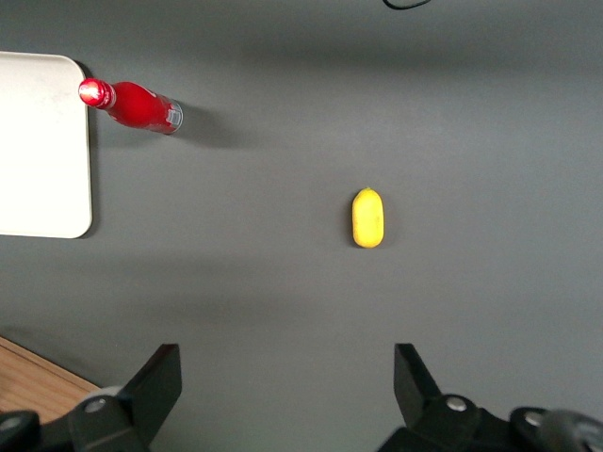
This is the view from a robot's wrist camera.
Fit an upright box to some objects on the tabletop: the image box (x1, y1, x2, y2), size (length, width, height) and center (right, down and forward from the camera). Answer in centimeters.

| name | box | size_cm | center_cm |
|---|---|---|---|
| red bottle | [78, 78, 183, 134] | [4.7, 4.7, 18.2] | [-19.4, -14.3, 44.9] |

